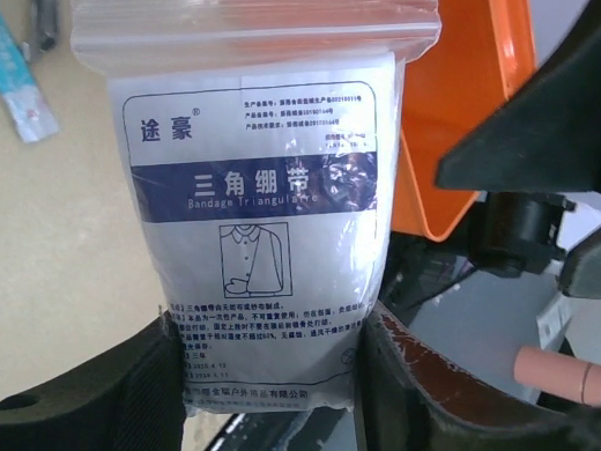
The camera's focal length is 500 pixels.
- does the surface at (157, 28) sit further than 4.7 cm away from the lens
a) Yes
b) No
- a)
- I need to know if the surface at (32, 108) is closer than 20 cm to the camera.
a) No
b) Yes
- a)
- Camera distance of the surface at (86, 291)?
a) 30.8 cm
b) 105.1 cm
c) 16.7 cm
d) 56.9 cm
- a)
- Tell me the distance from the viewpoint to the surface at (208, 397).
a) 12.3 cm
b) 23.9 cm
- a)
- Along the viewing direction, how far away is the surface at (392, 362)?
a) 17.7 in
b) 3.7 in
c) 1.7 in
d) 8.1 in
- b)
